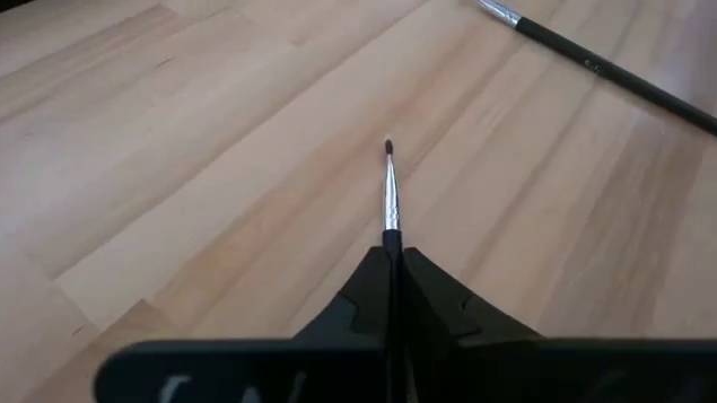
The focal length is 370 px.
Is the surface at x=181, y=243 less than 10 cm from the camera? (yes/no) Yes
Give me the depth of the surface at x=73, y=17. Around 9.8 cm
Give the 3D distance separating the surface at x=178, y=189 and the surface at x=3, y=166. Around 3.7 cm
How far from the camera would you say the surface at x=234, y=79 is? Around 9.3 cm
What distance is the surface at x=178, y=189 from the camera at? Around 7.8 cm
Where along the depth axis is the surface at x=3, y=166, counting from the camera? Around 7.7 cm
